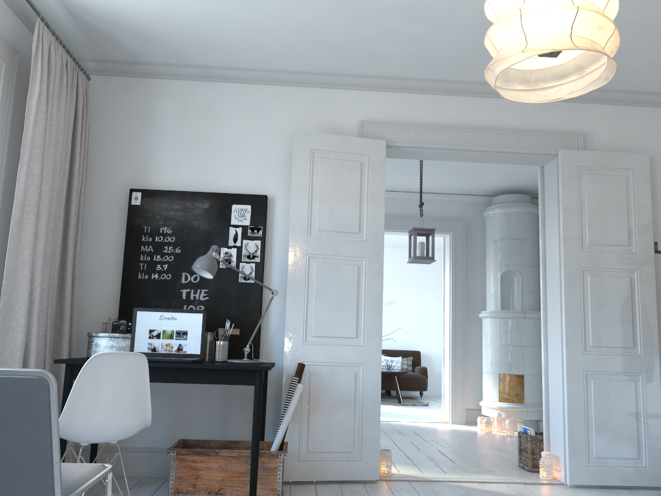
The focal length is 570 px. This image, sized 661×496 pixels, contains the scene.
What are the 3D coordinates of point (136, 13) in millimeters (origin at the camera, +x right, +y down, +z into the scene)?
(-1168, -1477, 3447)

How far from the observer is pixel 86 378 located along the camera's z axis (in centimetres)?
254

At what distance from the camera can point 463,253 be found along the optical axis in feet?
23.4

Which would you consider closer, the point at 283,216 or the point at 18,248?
the point at 18,248

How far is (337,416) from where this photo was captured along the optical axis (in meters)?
3.75

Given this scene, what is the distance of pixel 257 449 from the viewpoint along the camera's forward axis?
10.2ft

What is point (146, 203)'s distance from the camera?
395cm

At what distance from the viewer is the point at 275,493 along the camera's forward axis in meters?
3.20

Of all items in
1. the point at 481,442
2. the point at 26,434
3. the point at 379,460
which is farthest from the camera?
the point at 481,442

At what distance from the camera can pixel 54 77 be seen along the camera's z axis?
3417mm

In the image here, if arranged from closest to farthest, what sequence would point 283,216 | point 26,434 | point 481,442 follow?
point 26,434
point 283,216
point 481,442

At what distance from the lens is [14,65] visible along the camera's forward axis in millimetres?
3352

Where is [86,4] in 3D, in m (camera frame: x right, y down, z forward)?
(-1.43, -1.50, 3.37)

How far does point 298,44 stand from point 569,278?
8.02 feet

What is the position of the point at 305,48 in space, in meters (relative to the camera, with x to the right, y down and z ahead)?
(-0.16, -1.39, 3.78)

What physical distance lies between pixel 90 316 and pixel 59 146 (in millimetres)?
1150

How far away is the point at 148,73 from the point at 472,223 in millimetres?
4521

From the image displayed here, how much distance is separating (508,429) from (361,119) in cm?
374

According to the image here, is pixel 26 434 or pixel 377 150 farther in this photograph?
pixel 377 150

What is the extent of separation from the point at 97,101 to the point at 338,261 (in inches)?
81.7

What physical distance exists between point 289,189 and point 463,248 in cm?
366

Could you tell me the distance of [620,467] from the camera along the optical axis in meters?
3.85

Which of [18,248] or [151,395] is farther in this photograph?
[151,395]
